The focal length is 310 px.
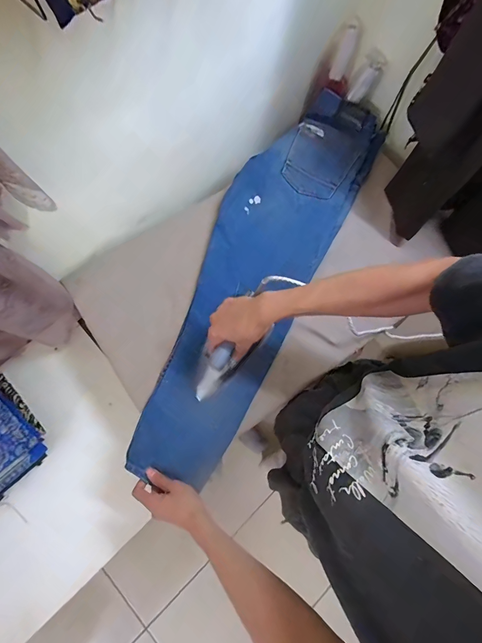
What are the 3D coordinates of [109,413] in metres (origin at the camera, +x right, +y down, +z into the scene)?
(-0.304, 0.212, 0.722)

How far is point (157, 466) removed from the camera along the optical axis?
1.928ft

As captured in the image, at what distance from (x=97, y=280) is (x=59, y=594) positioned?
0.651m

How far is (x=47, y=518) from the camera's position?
672mm

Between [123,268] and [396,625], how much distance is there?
714mm

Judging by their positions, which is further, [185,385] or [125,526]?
[125,526]

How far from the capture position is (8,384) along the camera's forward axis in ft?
2.373

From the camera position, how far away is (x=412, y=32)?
70.1 centimetres

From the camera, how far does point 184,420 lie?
2.012 feet

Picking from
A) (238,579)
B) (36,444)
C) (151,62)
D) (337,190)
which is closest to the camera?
(238,579)

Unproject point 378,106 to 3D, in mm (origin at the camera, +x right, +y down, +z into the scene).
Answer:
(330, -516, 748)

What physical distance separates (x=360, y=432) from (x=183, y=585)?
1.520 meters

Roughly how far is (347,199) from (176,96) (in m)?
0.418

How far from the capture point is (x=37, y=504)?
673mm

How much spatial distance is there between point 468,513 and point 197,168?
0.753 metres

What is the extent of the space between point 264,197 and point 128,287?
0.377 meters

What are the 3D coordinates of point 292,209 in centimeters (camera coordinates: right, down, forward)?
(11.8, -25.7, 71.5)

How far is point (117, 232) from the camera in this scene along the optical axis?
2.332ft

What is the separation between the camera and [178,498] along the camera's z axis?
1.699 ft

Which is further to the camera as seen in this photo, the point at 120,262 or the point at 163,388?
the point at 120,262

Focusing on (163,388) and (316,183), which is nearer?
(163,388)

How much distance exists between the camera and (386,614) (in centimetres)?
23.5

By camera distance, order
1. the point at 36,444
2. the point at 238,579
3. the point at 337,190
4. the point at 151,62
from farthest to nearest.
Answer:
the point at 337,190, the point at 36,444, the point at 151,62, the point at 238,579
